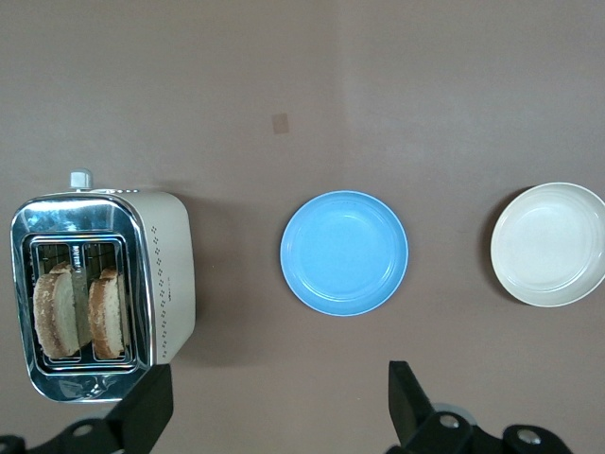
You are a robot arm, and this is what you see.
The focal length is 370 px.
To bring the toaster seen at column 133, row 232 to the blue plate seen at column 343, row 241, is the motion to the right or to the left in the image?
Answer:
right
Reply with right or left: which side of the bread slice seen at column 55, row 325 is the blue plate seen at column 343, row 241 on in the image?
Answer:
right
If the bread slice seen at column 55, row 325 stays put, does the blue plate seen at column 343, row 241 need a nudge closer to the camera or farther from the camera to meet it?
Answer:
closer
